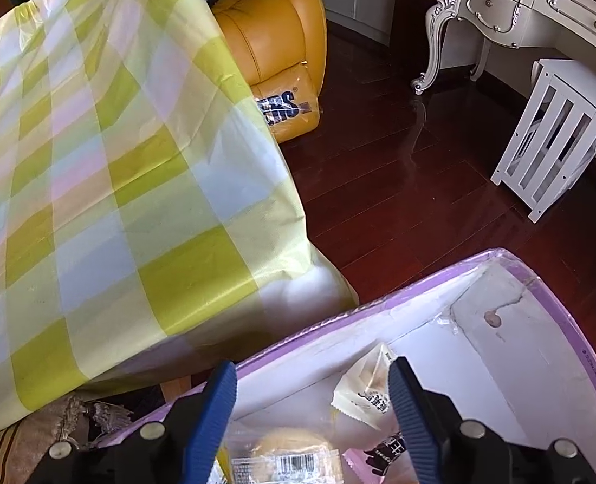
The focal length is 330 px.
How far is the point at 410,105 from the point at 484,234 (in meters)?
0.67

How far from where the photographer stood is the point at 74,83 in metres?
0.30

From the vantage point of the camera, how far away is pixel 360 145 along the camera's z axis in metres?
1.11

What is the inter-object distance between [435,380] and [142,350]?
237mm

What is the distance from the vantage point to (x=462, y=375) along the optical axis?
25.7 centimetres

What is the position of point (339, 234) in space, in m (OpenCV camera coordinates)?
(0.114, -0.021, 0.908)

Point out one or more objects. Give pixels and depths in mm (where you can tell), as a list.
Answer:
- clear-wrapped round bun [285,473]
- yellow leather armchair [271,18]: 795 mm
- white slatted stool [552,137]: 753 mm

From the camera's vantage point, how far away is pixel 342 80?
1.38m

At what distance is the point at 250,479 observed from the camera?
0.18m

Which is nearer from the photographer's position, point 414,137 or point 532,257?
point 532,257

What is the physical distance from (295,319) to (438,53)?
1358 millimetres

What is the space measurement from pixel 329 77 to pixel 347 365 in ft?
4.66

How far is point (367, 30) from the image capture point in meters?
1.63

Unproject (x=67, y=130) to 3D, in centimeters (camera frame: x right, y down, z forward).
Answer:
(-23.1, -12.0, 26.5)

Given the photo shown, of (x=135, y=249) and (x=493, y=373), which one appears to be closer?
(x=135, y=249)

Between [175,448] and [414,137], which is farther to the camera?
[414,137]

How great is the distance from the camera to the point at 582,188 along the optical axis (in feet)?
3.34

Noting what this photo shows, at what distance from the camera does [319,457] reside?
0.20 meters
